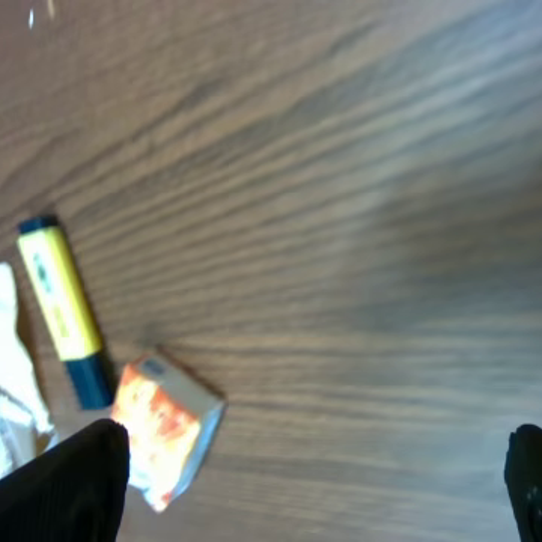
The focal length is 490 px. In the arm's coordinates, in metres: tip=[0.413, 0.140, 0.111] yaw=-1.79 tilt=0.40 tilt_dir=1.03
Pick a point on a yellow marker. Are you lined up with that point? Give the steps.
Yellow marker: at (42, 243)
Going straight down, the gripper lands at: (429, 274)
Error right in the image ≈ -0.208 m
Error up in the image ≈ -0.004 m
Image right, in the arm's axes = (cos(yaw), sin(yaw)) = (cos(-1.79), sin(-1.79)) = (-0.217, -0.976)
Image up, in the arm's axes = (-sin(yaw), cos(yaw)) = (0.976, -0.217)
Move = error right × image right + error up × image up = -0.208 × (-0.217, -0.976) + (-0.004) × (0.976, -0.217) = (0.041, 0.204) m
New position = tip + move = (0.413, 0.140) + (0.041, 0.204) = (0.454, 0.344) m
Distance to move = √(0.041² + 0.204²) = 0.208 m
Lined up (within 0.02 m)? 0.208 ≥ 0.02, so no
